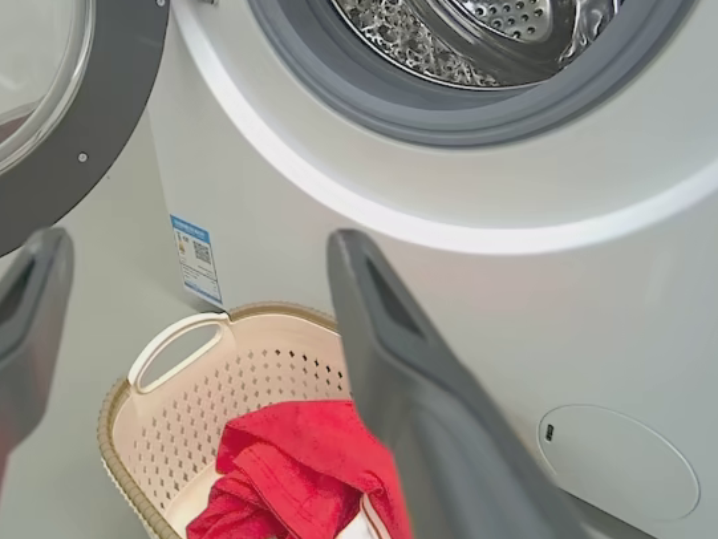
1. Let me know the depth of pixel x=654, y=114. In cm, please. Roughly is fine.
Close to 41 cm.
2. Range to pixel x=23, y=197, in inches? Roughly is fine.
Roughly 18 in from the viewpoint.
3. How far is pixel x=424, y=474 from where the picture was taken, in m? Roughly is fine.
0.08 m or so.
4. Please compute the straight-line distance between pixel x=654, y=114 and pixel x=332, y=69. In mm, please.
My estimate is 216 mm.
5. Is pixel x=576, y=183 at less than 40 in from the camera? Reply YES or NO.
YES.
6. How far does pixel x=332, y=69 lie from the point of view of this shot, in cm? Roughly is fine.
Pixel x=332, y=69 sits about 51 cm away.
